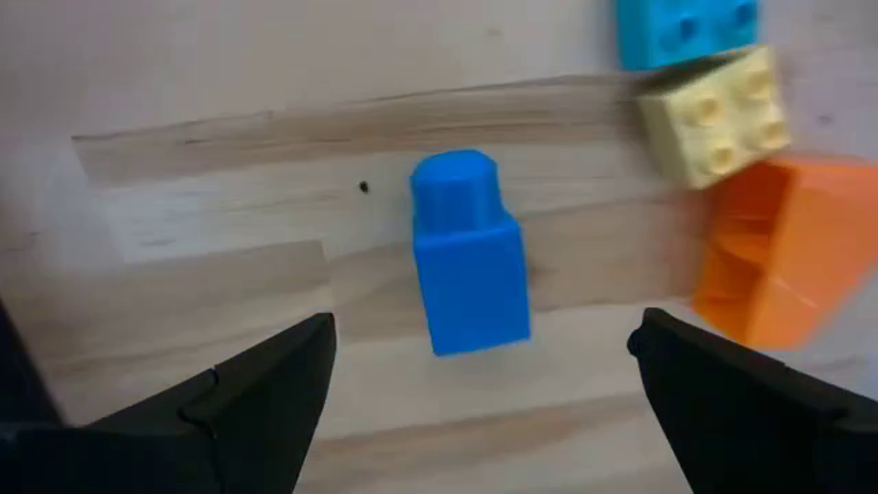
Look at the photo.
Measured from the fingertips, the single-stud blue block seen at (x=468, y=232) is 2.7 cm away.
